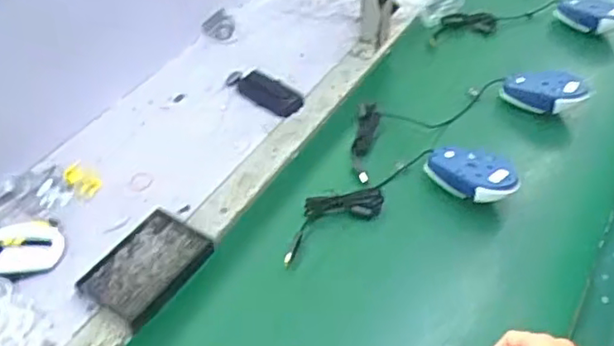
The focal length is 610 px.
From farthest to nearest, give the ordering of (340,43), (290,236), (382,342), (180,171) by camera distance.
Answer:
1. (340,43)
2. (180,171)
3. (290,236)
4. (382,342)

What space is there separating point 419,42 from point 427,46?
0.015 m

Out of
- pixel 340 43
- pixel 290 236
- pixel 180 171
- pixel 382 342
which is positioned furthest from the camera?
pixel 340 43

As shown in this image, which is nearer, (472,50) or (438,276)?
(438,276)

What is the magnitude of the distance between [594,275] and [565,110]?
0.887 ft

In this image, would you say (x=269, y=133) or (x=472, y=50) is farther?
(x=472, y=50)

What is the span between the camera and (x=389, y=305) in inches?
27.32

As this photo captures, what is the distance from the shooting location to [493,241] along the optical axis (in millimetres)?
752

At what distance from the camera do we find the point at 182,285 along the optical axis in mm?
689

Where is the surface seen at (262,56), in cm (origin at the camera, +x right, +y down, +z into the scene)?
(-7.1, -18.7, 98.3)

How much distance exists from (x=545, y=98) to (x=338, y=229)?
14.52 inches

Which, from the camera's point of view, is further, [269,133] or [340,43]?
[340,43]

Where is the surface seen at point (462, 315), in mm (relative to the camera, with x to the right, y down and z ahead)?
(173, 159, 679)

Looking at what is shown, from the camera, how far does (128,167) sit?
814 millimetres

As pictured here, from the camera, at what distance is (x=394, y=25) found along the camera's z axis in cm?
101.8

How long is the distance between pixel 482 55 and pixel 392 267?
45.9 cm

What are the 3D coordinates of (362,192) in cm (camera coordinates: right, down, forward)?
(7.0, 2.5, 77.1)

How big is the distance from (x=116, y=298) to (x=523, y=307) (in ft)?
1.484

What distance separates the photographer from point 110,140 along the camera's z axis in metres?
0.825

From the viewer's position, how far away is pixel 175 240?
72.5 cm

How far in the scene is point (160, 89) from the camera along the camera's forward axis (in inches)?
36.16

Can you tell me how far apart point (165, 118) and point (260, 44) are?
0.232m

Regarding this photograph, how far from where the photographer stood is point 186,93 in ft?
3.030
